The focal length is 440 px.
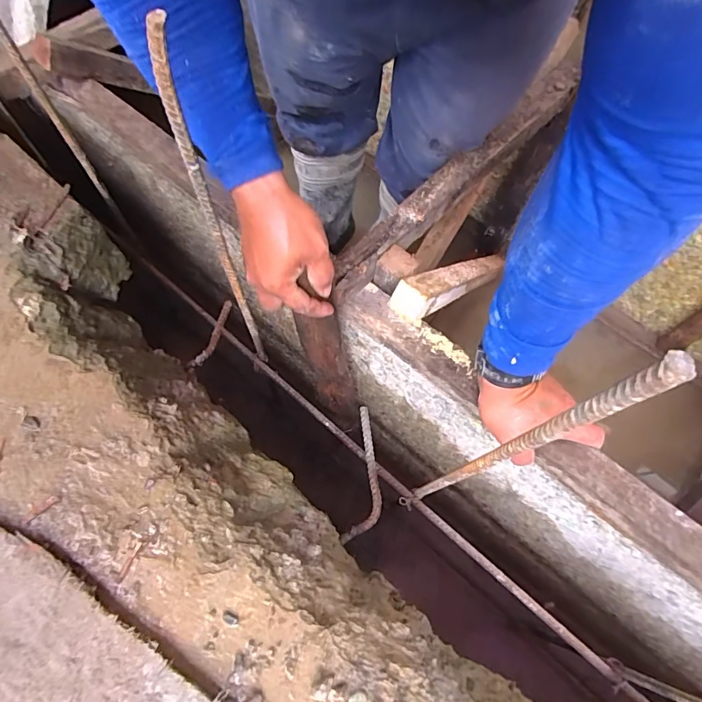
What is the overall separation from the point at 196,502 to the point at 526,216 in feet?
1.26

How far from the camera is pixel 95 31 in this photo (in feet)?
2.53

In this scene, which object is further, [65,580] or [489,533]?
[489,533]

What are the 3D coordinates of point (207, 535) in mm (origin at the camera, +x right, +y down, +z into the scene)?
(-126, 161, 388)

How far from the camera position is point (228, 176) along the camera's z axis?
0.41 m

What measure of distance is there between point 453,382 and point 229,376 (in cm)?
52.5

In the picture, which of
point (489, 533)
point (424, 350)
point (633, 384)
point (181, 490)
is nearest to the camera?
point (633, 384)

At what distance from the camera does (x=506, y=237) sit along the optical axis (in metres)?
1.03

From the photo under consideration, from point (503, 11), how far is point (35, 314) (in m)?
0.59

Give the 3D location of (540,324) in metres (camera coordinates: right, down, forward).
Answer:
(0.169, -0.024, 0.397)

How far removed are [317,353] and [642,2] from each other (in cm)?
44.6

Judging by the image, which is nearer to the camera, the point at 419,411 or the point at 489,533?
the point at 419,411

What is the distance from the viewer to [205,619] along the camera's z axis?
0.35 m

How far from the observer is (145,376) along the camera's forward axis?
491mm

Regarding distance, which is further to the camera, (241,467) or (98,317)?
(98,317)

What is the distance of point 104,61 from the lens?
74.9 centimetres

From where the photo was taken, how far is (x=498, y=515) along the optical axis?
0.70 metres

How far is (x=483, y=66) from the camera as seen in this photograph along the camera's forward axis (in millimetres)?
513

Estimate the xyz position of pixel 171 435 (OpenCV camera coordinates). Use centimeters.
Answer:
(-17.5, 8.3, 43.5)

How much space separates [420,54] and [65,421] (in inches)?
22.07

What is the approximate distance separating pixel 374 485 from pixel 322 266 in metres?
0.27

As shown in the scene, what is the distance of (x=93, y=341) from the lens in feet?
1.62

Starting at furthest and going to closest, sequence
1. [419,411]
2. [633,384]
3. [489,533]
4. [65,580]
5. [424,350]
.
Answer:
[489,533]
[419,411]
[424,350]
[65,580]
[633,384]
